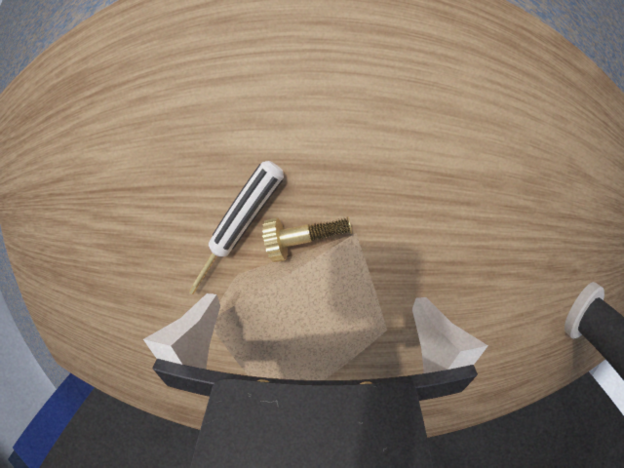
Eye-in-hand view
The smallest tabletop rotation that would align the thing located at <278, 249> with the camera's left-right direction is 13°.
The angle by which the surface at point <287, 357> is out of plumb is 58°.
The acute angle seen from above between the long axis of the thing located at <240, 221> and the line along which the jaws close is 52°.
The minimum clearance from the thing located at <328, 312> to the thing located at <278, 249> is 0.004 meters.
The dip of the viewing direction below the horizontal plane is 72°.
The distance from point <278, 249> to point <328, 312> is 0.060 meters.
